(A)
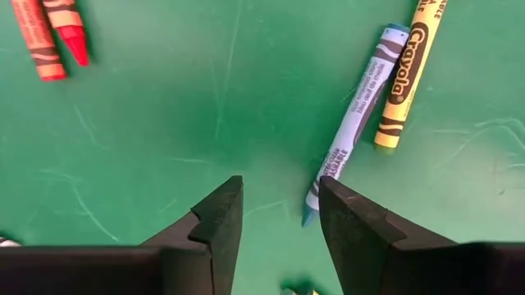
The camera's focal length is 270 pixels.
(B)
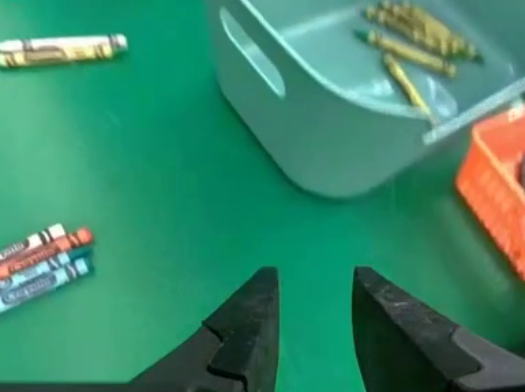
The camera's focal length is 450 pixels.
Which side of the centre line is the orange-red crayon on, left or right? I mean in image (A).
left
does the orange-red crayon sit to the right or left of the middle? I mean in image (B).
left
